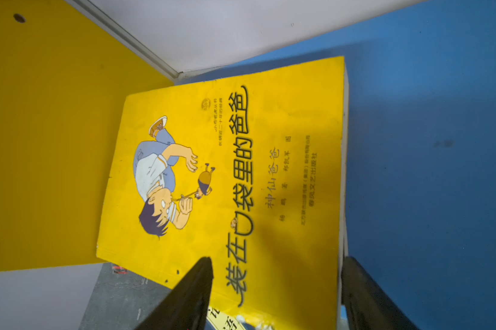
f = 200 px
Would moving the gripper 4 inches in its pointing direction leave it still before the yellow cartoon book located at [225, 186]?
No
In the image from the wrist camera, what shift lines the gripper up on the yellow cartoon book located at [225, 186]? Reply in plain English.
1.2 inches to the left and 0.5 inches up, then it's aligned.
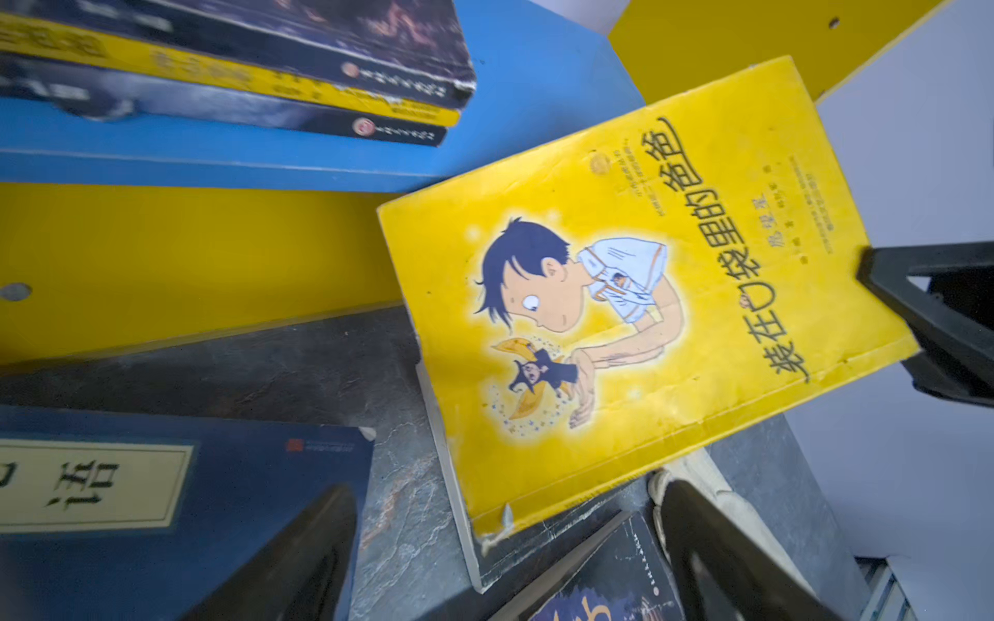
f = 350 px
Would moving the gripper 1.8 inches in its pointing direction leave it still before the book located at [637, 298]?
Yes
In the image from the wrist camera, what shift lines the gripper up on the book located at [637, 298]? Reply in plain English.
2.4 inches to the right and 0.9 inches up, then it's aligned.
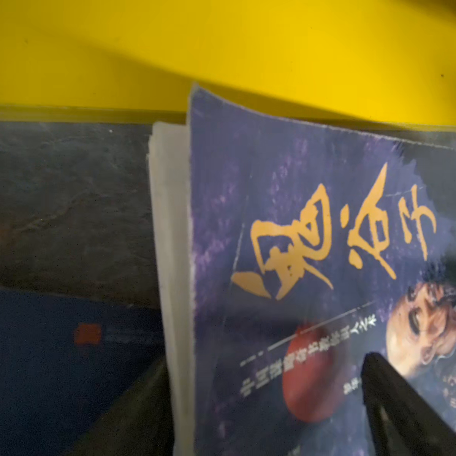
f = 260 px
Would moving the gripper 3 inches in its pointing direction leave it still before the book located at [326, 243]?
No
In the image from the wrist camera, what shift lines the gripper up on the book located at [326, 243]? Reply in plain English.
1.1 inches to the right and 1.3 inches up, then it's aligned.
